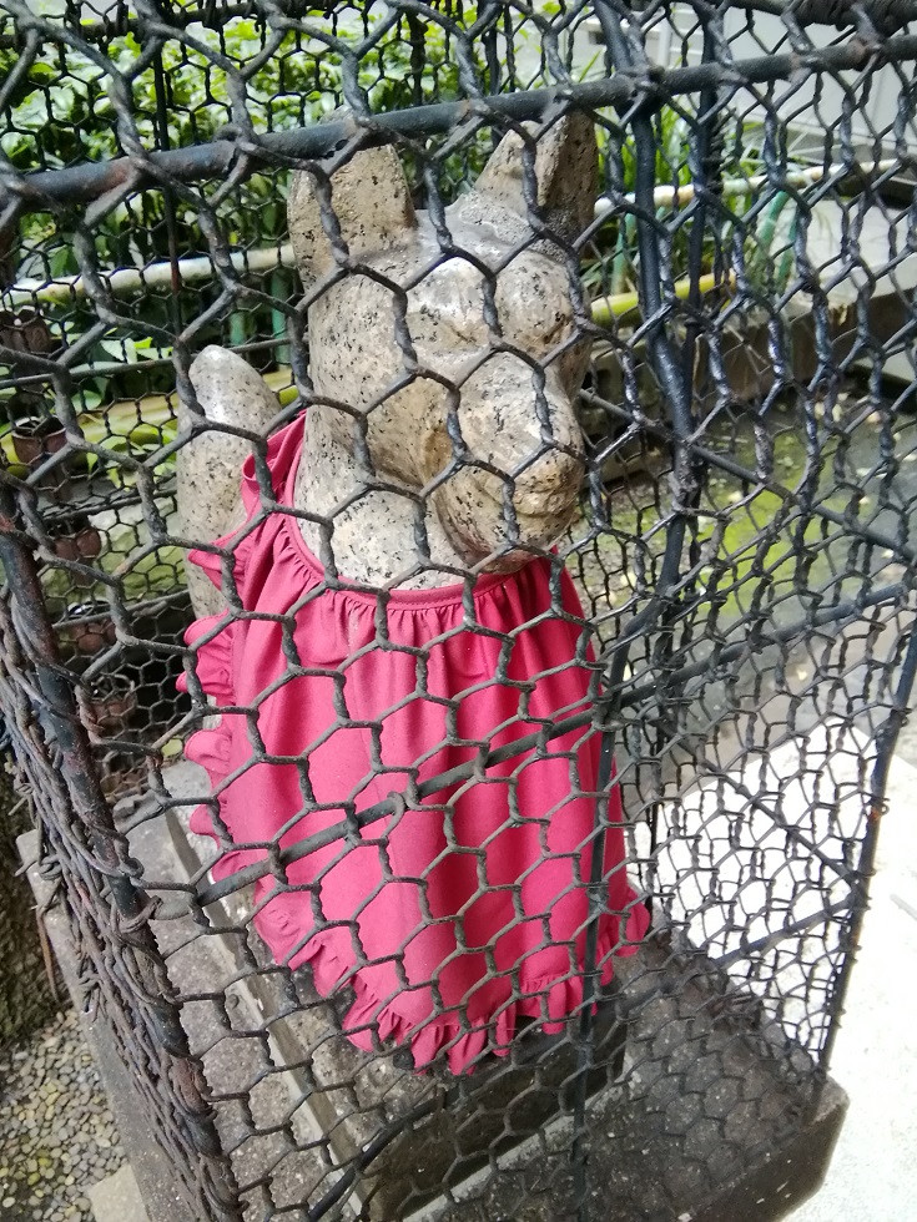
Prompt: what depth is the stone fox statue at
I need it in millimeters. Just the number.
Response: 701

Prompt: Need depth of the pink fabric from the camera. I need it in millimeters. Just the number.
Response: 741

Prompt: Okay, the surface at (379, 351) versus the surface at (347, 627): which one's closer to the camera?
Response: surface at (379, 351)

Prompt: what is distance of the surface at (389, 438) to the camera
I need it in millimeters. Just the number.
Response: 646

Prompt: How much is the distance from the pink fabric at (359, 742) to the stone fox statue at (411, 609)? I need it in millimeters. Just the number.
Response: 87

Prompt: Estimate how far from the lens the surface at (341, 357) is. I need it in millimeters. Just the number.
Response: 623

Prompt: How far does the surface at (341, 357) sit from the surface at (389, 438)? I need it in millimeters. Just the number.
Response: 46

